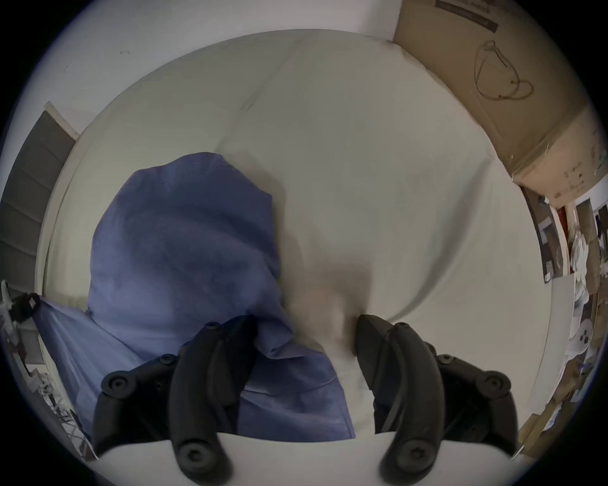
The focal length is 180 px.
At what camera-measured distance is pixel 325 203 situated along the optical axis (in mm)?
112

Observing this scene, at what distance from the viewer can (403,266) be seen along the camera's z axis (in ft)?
0.33

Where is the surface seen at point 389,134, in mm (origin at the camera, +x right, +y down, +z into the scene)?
(76, -97, 130)

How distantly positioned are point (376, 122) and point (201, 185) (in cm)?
16.2

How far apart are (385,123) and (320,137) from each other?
70 mm

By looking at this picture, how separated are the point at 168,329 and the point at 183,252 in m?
0.06

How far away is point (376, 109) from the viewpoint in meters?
0.14

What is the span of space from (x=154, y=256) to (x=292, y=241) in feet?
0.36

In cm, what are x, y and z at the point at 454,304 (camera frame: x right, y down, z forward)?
(10.9, 4.4, 9.5)

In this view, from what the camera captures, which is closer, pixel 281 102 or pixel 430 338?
pixel 430 338

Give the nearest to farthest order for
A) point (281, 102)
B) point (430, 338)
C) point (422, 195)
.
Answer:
1. point (430, 338)
2. point (422, 195)
3. point (281, 102)

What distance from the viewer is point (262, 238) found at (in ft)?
0.39

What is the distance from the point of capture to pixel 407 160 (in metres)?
0.12

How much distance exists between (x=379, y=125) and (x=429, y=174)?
6.3cm

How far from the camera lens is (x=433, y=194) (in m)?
0.12

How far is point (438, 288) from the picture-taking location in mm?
98

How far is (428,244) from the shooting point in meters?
0.10

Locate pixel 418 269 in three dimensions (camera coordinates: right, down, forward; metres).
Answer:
(0.075, 0.017, 0.101)

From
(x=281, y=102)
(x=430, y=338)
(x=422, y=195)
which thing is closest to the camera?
(x=430, y=338)

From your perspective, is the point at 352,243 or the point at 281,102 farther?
the point at 281,102

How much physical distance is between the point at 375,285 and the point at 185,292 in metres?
0.13

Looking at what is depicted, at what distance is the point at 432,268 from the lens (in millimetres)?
101

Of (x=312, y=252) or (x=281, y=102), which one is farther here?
(x=281, y=102)
